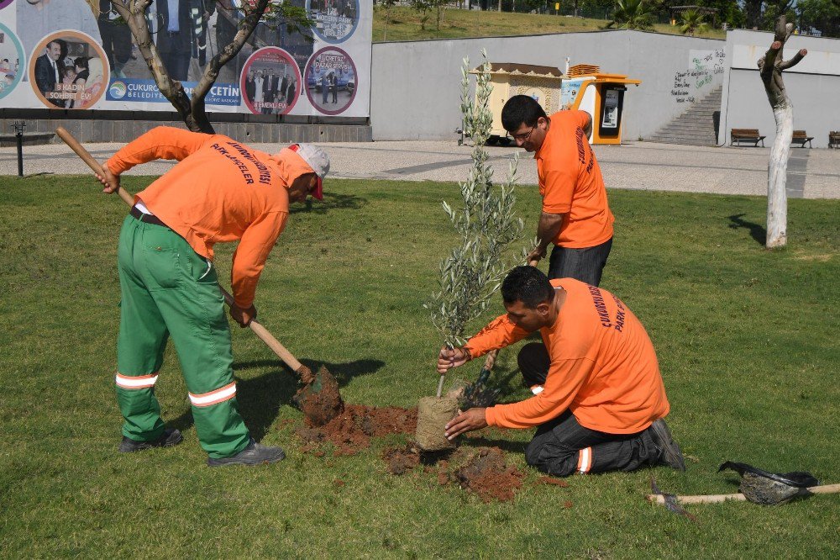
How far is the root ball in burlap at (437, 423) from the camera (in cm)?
485.2
